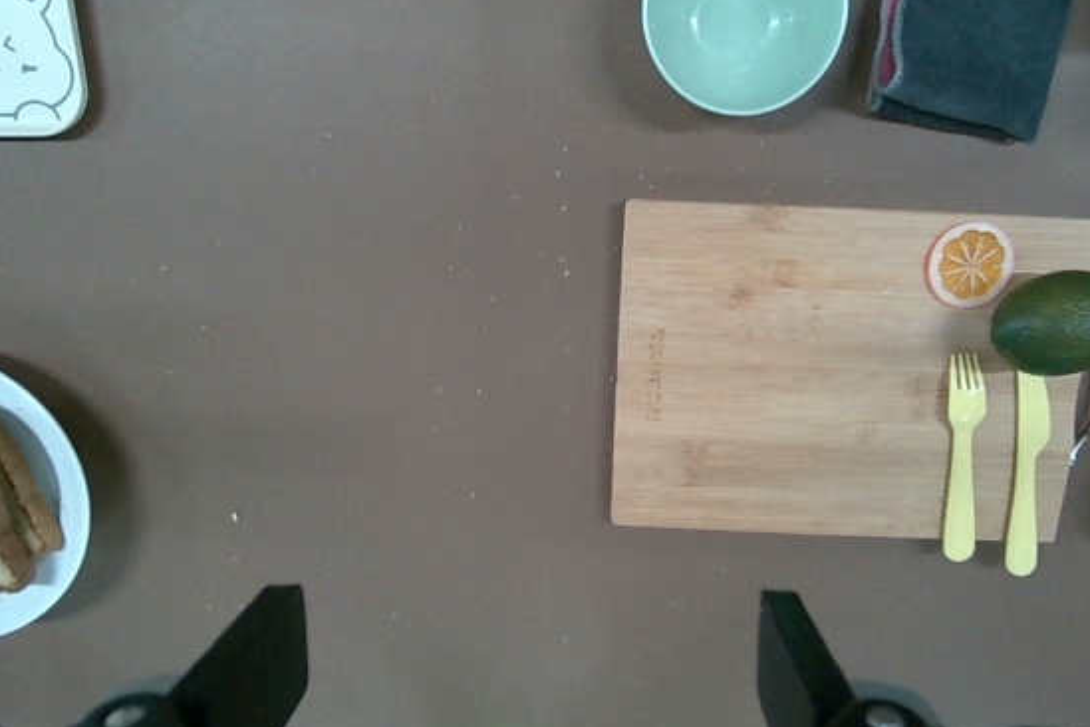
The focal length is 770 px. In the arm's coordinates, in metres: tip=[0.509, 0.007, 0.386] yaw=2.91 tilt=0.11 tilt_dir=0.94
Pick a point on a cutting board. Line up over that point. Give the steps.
Cutting board: pixel (787, 340)
Where the gripper would land: (592, 297)
Error right in the picture: about 0.135 m
Error up in the picture: about -0.029 m
Picture right, in the arm's axes = (cos(yaw), sin(yaw)) = (cos(2.91), sin(2.91)) = (-0.973, 0.230)
Picture up, in the arm's axes = (-sin(yaw), cos(yaw)) = (-0.230, -0.973)
Move = error right * picture right + error up * picture up = 0.135 * (-0.973, 0.230) + (-0.029) * (-0.230, -0.973) = (-0.125, 0.059) m
Target = tip + move = (0.509, 0.007) + (-0.125, 0.059) = (0.384, 0.066) m
Distance to move = sqrt((-0.125)^2 + 0.059^2) = 0.138 m
Lined up before moving (within 0.02 m)? 0.138 >= 0.02, so no
